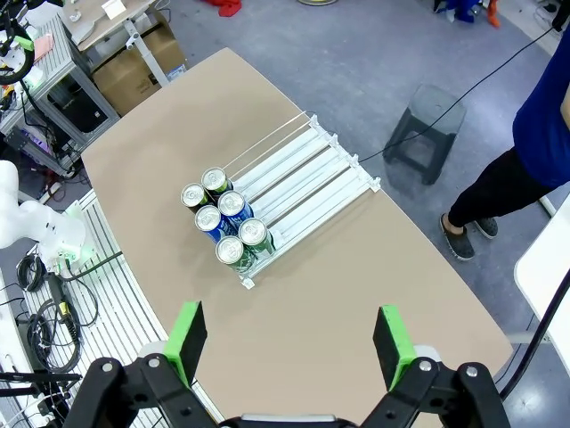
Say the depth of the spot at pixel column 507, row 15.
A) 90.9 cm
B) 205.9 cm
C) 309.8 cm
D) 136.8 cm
B) 205.9 cm
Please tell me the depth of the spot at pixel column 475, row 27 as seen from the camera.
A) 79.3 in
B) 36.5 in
A) 79.3 in
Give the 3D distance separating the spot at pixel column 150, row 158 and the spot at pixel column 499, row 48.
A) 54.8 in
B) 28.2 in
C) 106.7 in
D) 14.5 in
C) 106.7 in
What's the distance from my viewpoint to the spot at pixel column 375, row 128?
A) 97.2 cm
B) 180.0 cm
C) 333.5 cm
B) 180.0 cm
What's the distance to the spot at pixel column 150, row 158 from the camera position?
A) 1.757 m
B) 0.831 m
B) 0.831 m
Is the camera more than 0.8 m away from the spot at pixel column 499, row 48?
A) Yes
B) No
A) Yes
